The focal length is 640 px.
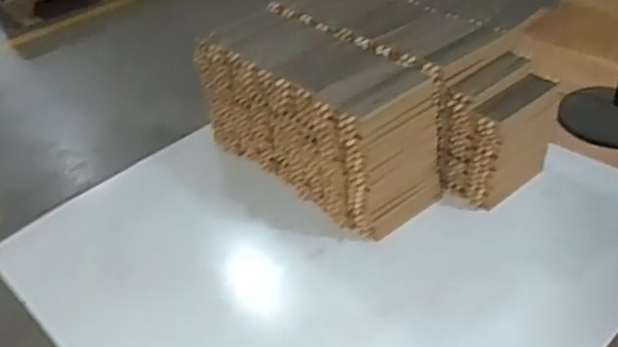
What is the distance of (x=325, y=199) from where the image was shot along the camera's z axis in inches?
56.22

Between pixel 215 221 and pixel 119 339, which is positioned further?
pixel 215 221

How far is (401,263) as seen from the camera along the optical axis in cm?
124.3

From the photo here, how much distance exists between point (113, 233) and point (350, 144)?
663 millimetres

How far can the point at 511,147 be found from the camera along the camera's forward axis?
4.582 ft

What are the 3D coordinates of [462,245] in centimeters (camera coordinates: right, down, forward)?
(30.6, 14.4, 126.9)

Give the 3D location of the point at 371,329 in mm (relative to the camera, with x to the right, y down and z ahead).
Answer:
(113, 283, 1148)

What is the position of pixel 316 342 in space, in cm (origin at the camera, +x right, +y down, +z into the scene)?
(1.5, 31.3, 117.8)

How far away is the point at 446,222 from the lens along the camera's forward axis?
135.6cm

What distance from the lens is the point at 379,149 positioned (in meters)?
1.27

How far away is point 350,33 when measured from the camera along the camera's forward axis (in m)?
1.51

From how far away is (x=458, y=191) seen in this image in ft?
4.80

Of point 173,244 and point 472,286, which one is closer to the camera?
point 472,286

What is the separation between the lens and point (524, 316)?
1154mm

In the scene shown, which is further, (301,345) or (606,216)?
(606,216)

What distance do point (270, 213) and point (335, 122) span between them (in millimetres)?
357

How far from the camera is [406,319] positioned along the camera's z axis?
3.712ft

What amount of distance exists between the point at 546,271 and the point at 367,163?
1.347ft

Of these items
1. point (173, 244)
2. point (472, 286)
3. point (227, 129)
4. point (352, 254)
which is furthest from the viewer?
point (227, 129)

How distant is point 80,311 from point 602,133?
6.458ft

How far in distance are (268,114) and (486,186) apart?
51.5 cm

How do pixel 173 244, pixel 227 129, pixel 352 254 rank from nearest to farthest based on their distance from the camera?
pixel 352 254, pixel 173 244, pixel 227 129

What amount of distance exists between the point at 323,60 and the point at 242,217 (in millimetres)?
418
